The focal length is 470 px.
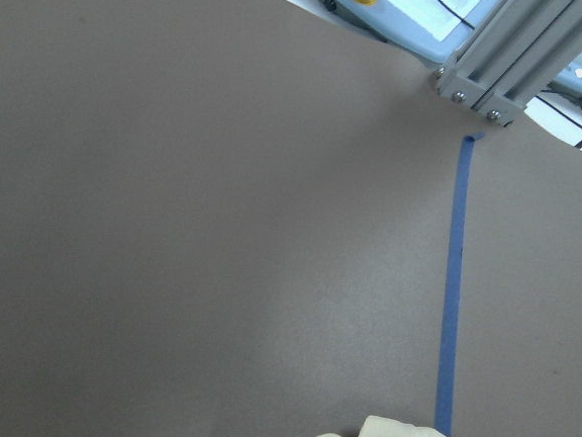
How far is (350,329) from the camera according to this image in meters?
0.25

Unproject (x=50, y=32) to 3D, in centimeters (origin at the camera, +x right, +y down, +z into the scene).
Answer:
(-14.4, -11.1, 27.8)

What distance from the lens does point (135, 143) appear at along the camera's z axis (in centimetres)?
26.0

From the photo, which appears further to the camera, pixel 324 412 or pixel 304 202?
pixel 304 202

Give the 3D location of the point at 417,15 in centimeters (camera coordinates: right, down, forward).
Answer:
(15.5, -24.8, 58.1)

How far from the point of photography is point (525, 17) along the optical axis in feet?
1.04

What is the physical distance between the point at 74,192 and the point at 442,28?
50.9 centimetres

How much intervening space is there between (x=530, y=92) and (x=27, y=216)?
34.5 centimetres

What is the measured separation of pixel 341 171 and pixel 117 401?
0.602 ft

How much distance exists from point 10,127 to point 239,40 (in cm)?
16.2

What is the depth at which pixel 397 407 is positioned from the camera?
23.5cm

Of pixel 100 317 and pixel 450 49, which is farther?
pixel 450 49

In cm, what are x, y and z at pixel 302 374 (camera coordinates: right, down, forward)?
(0.6, 7.6, 22.7)

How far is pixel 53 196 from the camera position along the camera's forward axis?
0.23 metres

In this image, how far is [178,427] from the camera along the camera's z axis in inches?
7.74

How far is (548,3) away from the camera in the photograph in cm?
30.4

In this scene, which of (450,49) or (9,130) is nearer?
(9,130)

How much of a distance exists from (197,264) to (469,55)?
0.834 ft

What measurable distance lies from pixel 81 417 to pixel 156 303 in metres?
0.06

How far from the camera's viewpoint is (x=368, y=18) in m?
0.55

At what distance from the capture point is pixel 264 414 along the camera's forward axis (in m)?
0.21

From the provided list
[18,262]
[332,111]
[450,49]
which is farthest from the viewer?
[450,49]

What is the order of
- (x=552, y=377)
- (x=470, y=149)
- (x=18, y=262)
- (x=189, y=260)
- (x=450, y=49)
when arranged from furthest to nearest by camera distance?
(x=450, y=49) > (x=470, y=149) > (x=552, y=377) > (x=189, y=260) > (x=18, y=262)
